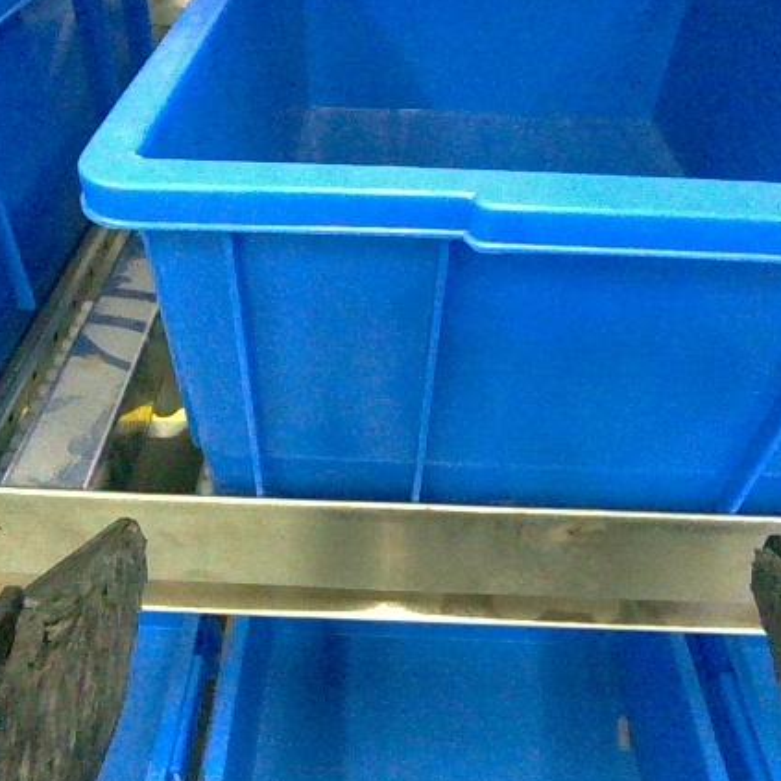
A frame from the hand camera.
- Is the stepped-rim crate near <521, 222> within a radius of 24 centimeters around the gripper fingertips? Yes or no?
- yes
